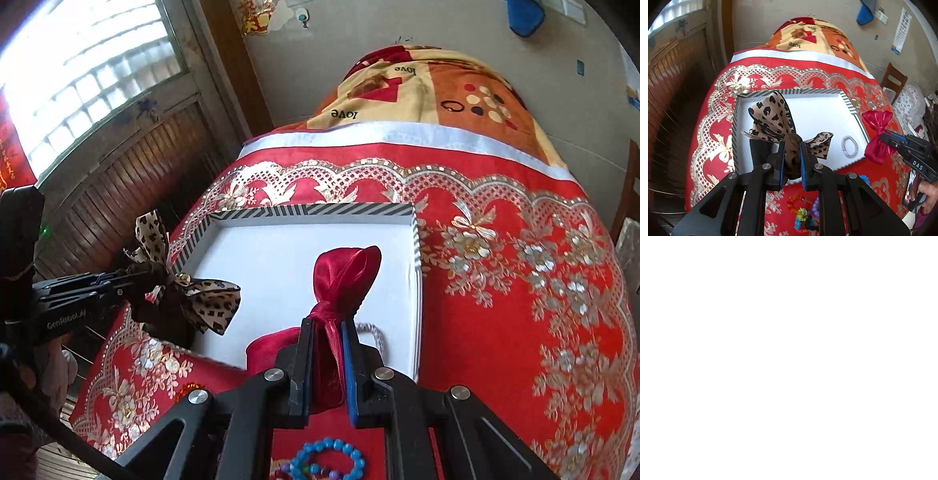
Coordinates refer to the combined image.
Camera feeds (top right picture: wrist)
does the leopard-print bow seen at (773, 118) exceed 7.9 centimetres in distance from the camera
Yep.
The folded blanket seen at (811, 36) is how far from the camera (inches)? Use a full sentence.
The folded blanket seen at (811, 36) appears at a camera distance of 16.4 inches.
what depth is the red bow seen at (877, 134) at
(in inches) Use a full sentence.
From where the picture was taken, the red bow seen at (877, 134) is about 6.3 inches away.
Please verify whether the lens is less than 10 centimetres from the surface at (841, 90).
Nope.
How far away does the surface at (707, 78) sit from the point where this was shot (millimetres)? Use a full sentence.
Seen from the camera, the surface at (707, 78) lies at a depth of 419 millimetres.
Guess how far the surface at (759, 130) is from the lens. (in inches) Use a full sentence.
The surface at (759, 130) appears at a camera distance of 5.0 inches.
